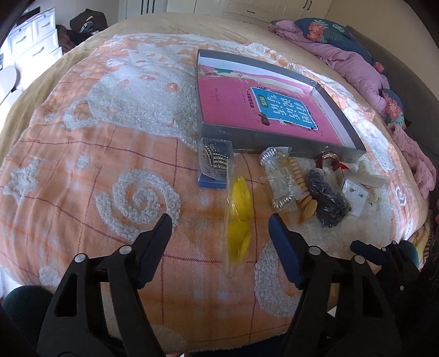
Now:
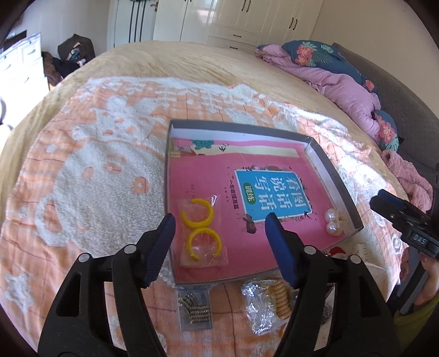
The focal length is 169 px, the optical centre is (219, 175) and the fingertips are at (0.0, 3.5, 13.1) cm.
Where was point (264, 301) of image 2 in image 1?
[281, 172]
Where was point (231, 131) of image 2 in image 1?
[248, 64]
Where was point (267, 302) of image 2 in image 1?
[284, 174]
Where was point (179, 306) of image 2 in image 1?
[203, 152]
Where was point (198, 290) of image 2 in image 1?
[222, 140]
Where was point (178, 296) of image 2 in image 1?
[202, 145]
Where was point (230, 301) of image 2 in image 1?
[249, 170]
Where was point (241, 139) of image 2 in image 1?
[255, 73]
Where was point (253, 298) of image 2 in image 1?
[271, 167]
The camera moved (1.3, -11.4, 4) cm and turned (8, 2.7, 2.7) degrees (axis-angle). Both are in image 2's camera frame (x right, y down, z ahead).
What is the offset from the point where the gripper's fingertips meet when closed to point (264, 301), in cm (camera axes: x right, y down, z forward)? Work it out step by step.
Same point in image 1: (281, 172)
Lens distortion: too large to triangulate
Depth ≈ 13.1 cm
Right of the camera ≈ 4.5 cm
Down from the camera ≈ 12.7 cm
From the fingertips = (right, down, depth) − fingertips = (4.5, 12.7, 13.1) − (0.0, 3.5, 13.1) = (4.5, 9.2, 0.0) cm
Between the fingers? no
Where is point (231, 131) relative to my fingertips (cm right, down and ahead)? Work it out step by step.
Same point in image 1: (248, 64)
Lens distortion: too large to triangulate
Depth ≈ 28.8 cm
Right of the camera ≈ 2.2 cm
Down from the camera ≈ -7.7 cm
From the fingertips = (right, down, depth) − fingertips = (2.2, -7.7, 28.8) − (0.0, 3.5, 13.1) = (2.2, -11.2, 15.7) cm
Between the fingers? no
